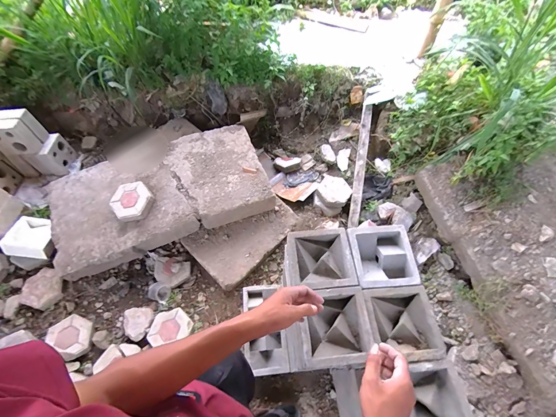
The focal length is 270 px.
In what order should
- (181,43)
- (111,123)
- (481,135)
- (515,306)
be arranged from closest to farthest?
1. (515,306)
2. (481,135)
3. (181,43)
4. (111,123)

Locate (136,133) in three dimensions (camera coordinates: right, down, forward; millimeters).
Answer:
(-1040, -552, 2002)

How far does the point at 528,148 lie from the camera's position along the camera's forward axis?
132.1cm

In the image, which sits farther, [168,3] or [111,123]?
[111,123]

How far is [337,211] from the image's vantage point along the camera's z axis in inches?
67.62

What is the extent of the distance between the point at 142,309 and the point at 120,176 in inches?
28.57

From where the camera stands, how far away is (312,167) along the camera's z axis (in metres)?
1.94

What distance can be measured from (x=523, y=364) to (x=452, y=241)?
0.58m

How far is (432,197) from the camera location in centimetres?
147.9

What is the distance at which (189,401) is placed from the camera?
421 millimetres

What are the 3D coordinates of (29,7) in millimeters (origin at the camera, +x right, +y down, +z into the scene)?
(-1274, -1032, 1396)

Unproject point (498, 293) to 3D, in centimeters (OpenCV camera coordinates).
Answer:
(101.5, 39.1, 124.9)

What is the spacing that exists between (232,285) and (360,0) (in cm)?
244.8

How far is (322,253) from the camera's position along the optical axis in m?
0.92

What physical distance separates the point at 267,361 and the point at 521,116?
165.1 cm

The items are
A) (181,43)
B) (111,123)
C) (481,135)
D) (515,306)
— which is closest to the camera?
(515,306)

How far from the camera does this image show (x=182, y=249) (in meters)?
1.60

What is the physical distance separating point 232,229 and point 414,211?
1.10 m

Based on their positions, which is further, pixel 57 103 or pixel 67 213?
pixel 57 103

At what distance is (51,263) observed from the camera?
144.8 centimetres

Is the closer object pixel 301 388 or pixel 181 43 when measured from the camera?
pixel 301 388

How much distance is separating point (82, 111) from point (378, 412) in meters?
2.19

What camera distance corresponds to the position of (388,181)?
1769mm
